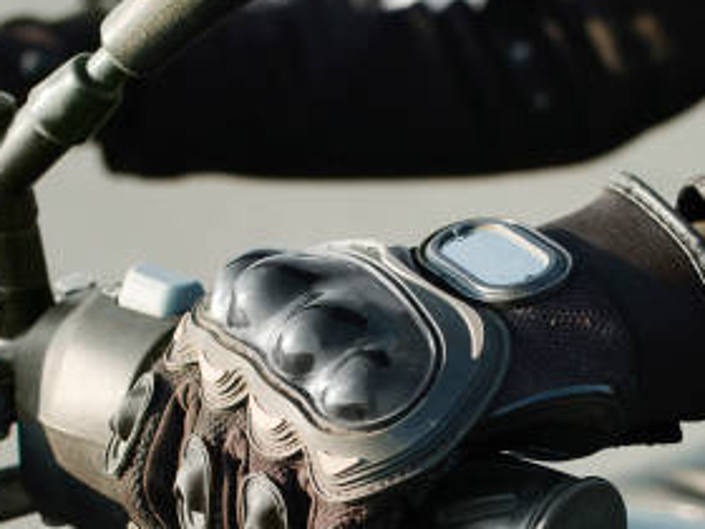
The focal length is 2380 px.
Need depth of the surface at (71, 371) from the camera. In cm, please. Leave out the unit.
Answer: 77.7
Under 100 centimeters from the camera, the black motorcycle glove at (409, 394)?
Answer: Yes
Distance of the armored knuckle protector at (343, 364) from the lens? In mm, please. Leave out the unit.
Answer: 690
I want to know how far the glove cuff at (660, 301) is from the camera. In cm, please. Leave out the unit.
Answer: 77.5
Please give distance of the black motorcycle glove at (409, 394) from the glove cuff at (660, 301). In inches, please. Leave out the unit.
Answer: 4.9
